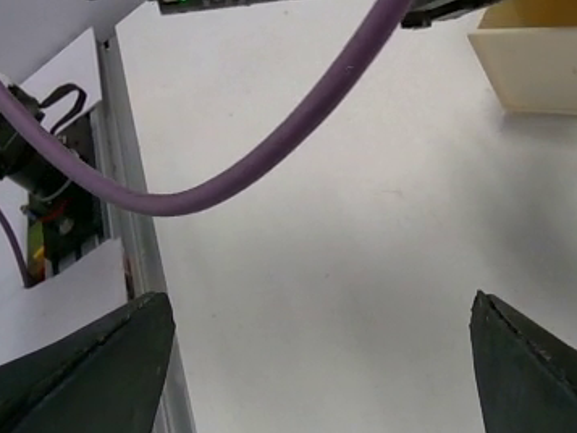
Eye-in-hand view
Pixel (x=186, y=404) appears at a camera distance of 46.8 cm.
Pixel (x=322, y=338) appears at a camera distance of 42.9 cm.
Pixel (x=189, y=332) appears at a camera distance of 50.5 cm.
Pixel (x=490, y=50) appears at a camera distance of 39.2 cm.
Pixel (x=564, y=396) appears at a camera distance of 8.5 cm.
